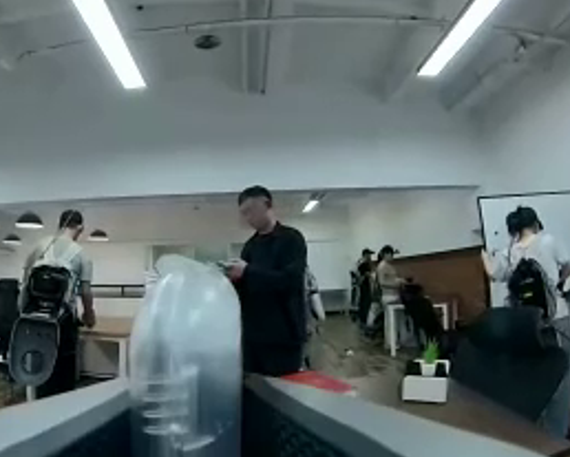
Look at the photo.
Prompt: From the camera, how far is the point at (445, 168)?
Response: 3.988 m

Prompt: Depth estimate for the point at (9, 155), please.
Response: 3.338 m

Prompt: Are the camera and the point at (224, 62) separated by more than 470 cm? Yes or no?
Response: no

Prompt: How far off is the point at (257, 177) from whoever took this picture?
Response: 3.710 m

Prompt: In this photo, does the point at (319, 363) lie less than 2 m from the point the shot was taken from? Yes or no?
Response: no

